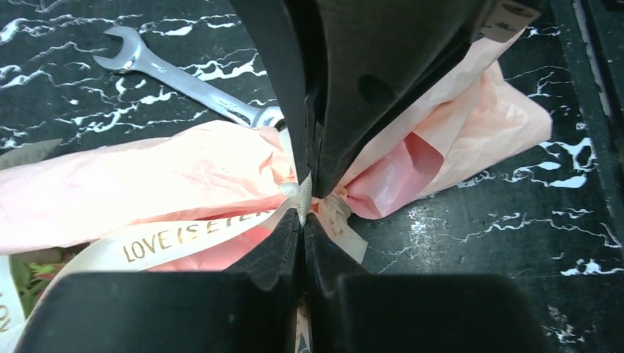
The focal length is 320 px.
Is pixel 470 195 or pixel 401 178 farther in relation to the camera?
pixel 470 195

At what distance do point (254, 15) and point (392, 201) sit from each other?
140 millimetres

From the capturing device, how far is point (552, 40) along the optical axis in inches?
10.57

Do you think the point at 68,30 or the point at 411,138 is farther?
the point at 68,30

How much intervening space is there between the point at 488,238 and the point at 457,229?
0.02m

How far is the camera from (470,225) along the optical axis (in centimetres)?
24.2

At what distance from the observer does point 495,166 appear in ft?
0.82

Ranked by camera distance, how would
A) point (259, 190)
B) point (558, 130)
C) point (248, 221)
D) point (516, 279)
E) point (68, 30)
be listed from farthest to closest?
point (68, 30), point (558, 130), point (516, 279), point (259, 190), point (248, 221)

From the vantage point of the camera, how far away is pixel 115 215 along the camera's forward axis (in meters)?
0.19

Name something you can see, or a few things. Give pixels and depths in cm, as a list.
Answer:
- paper (147,176): 19.1 cm
- ribbon (184,237): 16.1 cm
- steel spanner (184,77): 28.8 cm

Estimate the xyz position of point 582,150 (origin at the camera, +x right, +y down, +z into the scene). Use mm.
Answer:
(217, -23, 246)

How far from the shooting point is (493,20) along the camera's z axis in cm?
8.1

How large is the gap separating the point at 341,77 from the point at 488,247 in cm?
22.7

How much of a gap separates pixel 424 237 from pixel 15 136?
38.2 cm

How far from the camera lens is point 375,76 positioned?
0.199 ft

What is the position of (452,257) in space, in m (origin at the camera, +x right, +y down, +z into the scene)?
(0.110, 0.058, 0.239)

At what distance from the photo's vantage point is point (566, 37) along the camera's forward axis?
26.8 centimetres

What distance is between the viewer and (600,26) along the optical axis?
26.8 cm
